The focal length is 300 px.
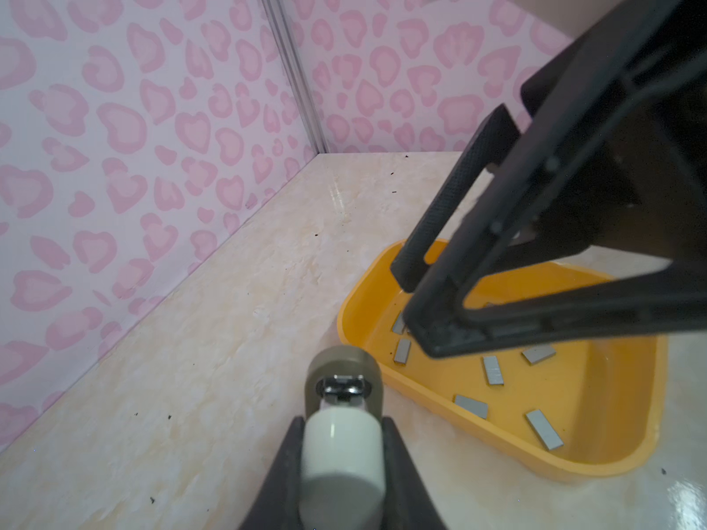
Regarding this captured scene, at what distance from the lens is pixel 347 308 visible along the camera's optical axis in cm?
31.9

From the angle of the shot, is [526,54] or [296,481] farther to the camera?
[526,54]

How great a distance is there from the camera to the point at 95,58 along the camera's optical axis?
16.95 inches

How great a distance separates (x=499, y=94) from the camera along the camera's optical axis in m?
0.568

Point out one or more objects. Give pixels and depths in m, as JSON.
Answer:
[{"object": "stapler", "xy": [343, 373], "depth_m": 0.097}, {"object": "staples", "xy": [492, 370], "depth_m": 0.289}]

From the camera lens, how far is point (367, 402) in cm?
9.5

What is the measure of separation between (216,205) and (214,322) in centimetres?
27.7

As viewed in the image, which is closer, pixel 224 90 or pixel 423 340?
pixel 423 340

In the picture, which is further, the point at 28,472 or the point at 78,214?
the point at 78,214

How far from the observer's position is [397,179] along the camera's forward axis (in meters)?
0.597

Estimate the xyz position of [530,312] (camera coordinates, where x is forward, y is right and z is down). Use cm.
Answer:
(7.2, 4.2, 1.1)

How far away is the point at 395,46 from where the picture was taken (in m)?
0.600

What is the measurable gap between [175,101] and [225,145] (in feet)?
0.375

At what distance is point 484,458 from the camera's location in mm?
252

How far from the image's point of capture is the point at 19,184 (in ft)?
1.267

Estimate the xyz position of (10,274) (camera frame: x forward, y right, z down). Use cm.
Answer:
(39.1, -47.9, 1.2)

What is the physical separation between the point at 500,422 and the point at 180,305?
496 mm

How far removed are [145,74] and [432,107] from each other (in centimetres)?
54.3
